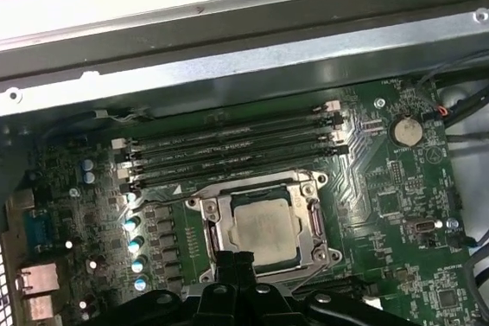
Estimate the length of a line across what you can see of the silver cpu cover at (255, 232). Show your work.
True size ≈ 8.1 cm
Edge pixels: (208, 241), (323, 221)
Size in the image = √((323 − 208)² + (241 − 221)²) = 117 px
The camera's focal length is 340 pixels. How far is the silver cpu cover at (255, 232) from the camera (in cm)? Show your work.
Distance from the camera = focal length × true size / size in the image = 340 × 8.1 / 117 = 23.5 cm
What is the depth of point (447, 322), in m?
0.242
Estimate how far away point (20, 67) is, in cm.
9.7
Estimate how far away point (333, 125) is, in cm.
23.8
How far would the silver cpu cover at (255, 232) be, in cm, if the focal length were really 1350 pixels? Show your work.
Distance from the camera = focal length × true size / size in the image = 1350 × 8.1 / 117 = 93.5 cm
